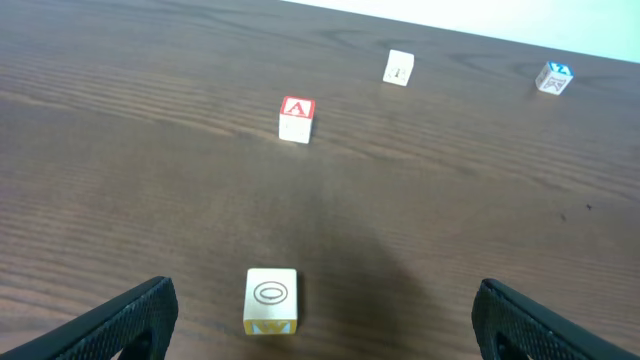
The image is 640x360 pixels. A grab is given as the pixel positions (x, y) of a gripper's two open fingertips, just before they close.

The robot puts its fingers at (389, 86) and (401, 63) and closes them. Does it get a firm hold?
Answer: Yes

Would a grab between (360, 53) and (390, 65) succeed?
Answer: No

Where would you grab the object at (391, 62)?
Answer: [[379, 68], [412, 80]]

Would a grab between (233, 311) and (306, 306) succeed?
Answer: Yes

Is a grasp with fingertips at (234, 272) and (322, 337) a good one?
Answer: Yes

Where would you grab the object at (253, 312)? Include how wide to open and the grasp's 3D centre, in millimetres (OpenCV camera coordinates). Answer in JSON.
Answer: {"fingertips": [[229, 307], [311, 307]], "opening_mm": 51, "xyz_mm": [-32, 80, 203]}

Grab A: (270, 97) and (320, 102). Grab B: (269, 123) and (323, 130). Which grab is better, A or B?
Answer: B

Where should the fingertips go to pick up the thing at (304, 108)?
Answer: [[270, 123], [321, 131]]

